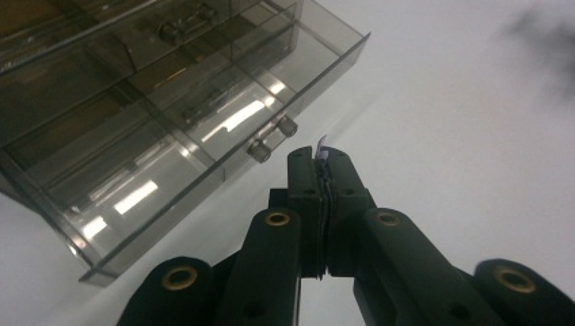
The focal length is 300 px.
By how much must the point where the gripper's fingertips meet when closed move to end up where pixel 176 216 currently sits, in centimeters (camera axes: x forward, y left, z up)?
(3.6, 6.6, -2.0)

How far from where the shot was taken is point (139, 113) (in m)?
0.176

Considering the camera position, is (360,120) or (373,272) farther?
(360,120)

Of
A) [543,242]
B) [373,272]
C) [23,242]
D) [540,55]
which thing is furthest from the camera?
[540,55]

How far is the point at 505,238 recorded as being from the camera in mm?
220

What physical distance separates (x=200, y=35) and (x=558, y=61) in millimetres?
400

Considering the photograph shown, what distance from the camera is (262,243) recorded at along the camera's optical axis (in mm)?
66

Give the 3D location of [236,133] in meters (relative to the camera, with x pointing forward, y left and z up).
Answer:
(0.231, 0.040, 0.023)

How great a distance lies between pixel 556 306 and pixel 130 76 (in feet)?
0.598

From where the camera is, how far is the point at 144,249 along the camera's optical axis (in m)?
0.145

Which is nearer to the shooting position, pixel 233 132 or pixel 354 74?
pixel 233 132

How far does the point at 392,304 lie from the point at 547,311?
0.025 meters

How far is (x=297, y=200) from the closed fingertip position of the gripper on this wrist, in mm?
34

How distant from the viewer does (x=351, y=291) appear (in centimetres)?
18.7

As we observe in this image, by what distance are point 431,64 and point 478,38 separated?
0.088 meters

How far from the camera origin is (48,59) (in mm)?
119

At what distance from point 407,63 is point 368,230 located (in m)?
0.278

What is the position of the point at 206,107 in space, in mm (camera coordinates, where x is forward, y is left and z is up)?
(225, 62, 42)

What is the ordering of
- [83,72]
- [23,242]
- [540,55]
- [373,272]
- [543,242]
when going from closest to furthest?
[373,272] < [83,72] < [23,242] < [543,242] < [540,55]

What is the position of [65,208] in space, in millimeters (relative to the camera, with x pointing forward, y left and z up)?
(178, 135, -27)

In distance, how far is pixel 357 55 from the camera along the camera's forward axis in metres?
0.229

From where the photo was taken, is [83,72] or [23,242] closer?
[83,72]

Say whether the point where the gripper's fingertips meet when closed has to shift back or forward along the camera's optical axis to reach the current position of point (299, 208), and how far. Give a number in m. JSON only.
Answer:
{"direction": "back", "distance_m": 0.033}

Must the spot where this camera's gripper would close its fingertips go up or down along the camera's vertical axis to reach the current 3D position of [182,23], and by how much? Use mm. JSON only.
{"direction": "up", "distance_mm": 83}

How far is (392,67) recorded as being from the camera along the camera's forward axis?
0.294 meters

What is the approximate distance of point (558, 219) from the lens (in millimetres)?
235

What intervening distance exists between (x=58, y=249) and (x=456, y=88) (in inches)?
13.80
